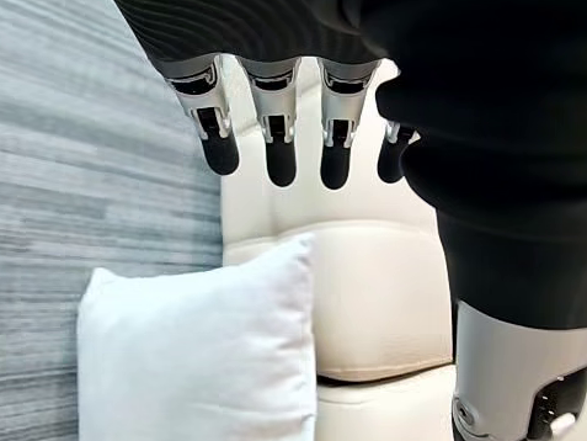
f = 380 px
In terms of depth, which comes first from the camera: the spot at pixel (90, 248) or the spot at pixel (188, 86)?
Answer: spot at pixel (188, 86)
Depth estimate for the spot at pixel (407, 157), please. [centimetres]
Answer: 6.6
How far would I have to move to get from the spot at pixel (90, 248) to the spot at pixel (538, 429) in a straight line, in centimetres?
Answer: 65.1
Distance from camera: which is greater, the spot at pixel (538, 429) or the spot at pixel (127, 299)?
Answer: spot at pixel (127, 299)
